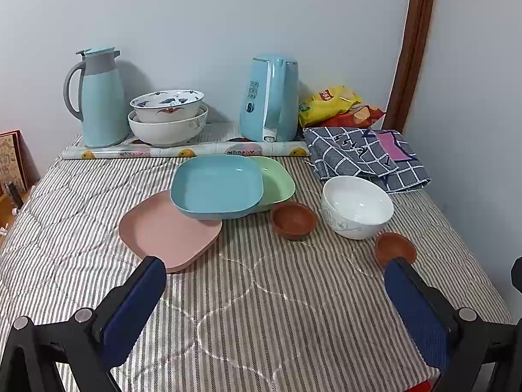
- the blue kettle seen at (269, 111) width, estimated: 12.6 cm
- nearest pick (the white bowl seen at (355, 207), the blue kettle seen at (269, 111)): the white bowl
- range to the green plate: 49.6 cm
